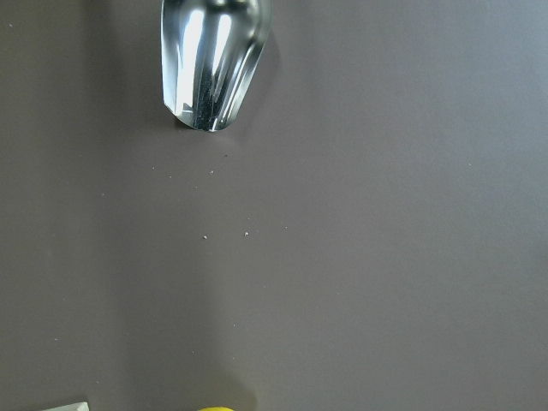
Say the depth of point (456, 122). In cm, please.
37.7cm

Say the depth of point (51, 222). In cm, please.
37.9cm

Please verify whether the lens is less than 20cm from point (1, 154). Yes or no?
no

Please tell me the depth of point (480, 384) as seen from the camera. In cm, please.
37.0cm

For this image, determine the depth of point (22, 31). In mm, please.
383mm

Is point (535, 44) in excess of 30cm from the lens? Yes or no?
yes

